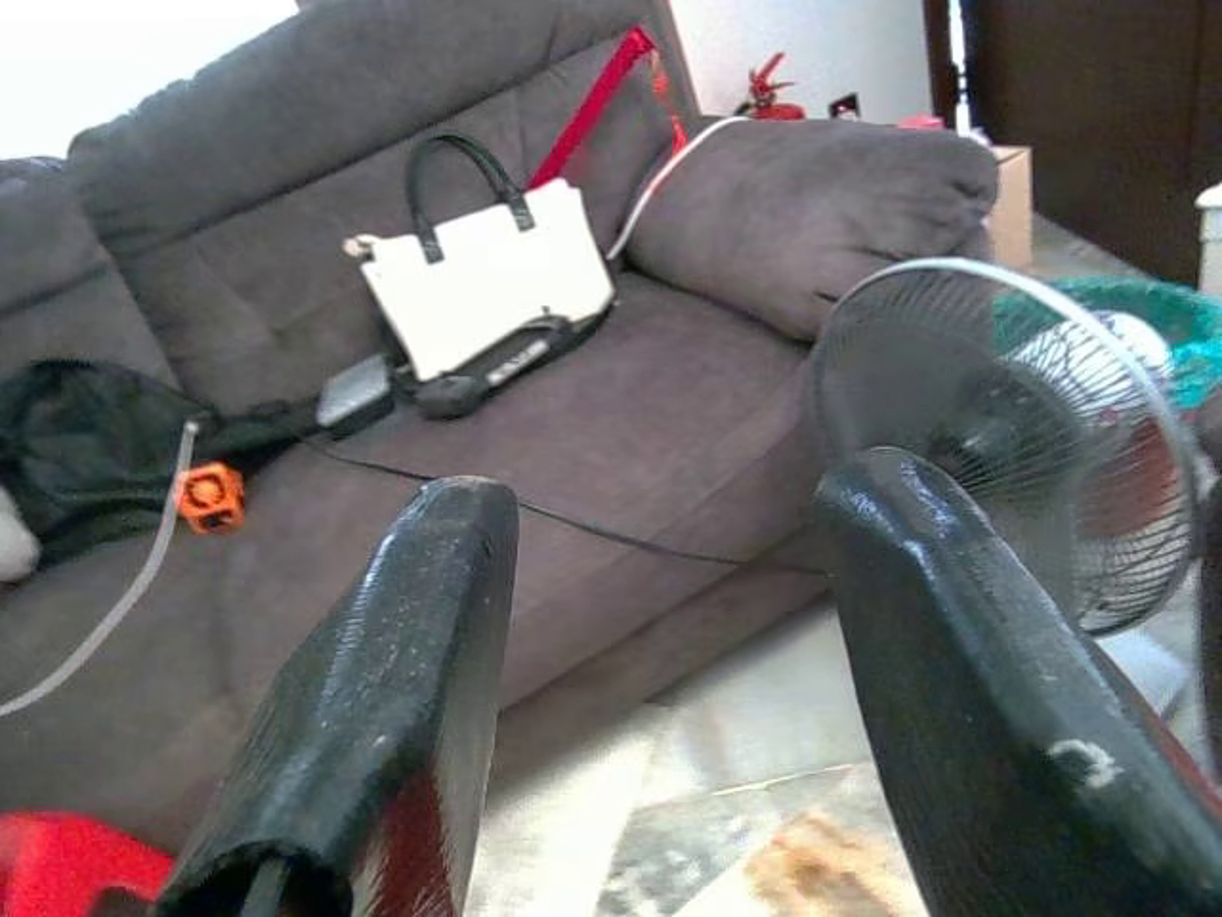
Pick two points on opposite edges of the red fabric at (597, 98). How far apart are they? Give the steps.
Actual size ≈ 26.6 cm
Opposite edges: (530, 188), (645, 35)
Apparent size = √((645 − 530)² + (188 − 35)²) = 191 px
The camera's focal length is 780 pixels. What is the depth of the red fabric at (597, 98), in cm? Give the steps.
Distance = focal length × actual size / apparent size = 780 × 26.6 / 191 = 108.6 cm
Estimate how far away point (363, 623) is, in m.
0.065
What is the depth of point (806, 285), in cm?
77.4
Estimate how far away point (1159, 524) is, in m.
0.506
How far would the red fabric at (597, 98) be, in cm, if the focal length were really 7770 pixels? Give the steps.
Distance = focal length × actual size / apparent size = 7770 × 26.6 / 191 = 1082.1 cm
